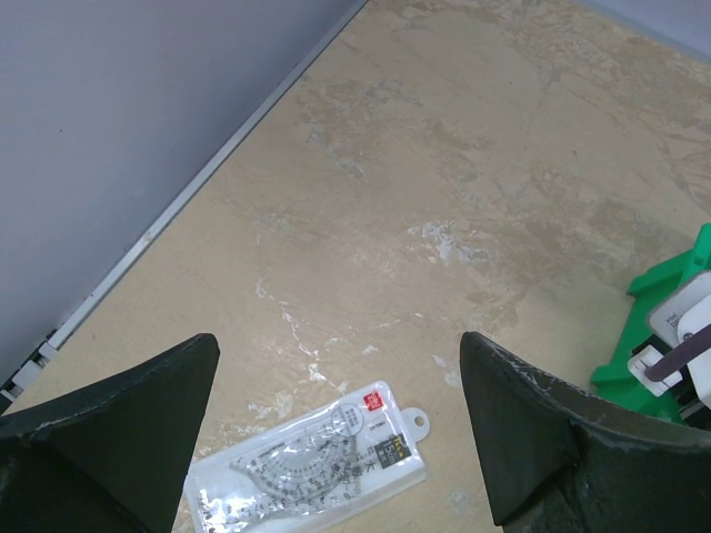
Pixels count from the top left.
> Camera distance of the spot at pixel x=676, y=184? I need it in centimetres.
Roughly 41.8cm.
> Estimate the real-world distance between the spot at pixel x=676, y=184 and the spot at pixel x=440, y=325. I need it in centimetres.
Roughly 27.8cm.
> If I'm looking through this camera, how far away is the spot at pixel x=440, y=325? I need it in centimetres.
Roughly 37.0cm.
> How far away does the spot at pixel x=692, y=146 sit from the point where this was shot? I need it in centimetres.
Roughly 43.2cm.
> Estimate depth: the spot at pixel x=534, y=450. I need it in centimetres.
Roughly 8.8cm.
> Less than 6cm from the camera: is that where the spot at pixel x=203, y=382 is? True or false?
False.
